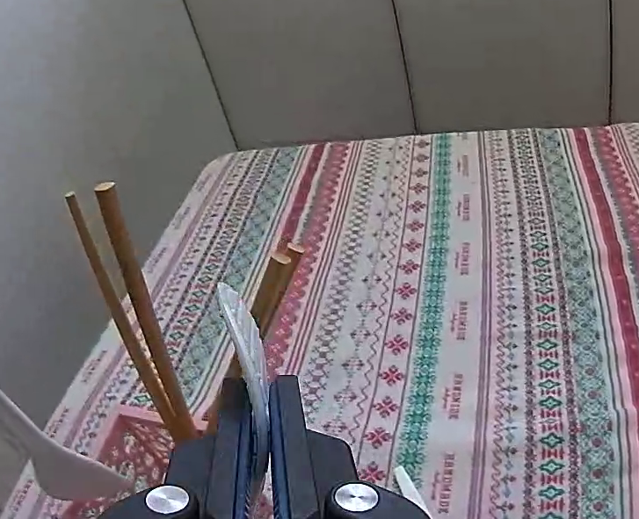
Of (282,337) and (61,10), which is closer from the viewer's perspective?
(282,337)

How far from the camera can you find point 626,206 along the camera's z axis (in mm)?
463

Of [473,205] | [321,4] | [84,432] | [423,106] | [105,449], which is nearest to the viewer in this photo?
[105,449]

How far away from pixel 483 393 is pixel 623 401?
0.342 feet

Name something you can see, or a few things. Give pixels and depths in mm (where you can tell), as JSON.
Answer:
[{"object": "paddle", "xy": [247, 349]}, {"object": "chopsticks", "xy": [144, 309], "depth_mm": 221}]

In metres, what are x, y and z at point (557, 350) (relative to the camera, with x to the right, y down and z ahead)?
(0.181, 0.068, 0.378)

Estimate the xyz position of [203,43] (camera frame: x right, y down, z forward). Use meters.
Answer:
(-0.230, -0.443, 1.030)

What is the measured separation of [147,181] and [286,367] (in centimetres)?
56.3

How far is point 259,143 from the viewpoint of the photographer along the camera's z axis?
1184 mm

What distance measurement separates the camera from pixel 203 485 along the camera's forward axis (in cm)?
9.1

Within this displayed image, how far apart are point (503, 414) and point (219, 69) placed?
94.0 cm

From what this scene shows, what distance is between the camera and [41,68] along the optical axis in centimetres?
62.8

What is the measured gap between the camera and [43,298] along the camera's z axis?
2.111 feet

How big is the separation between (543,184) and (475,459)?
1.003ft

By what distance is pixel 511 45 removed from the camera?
90.2 cm

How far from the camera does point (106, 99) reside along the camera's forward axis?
2.504 ft

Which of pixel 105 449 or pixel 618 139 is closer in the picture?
pixel 105 449

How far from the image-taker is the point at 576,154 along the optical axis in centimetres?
53.9
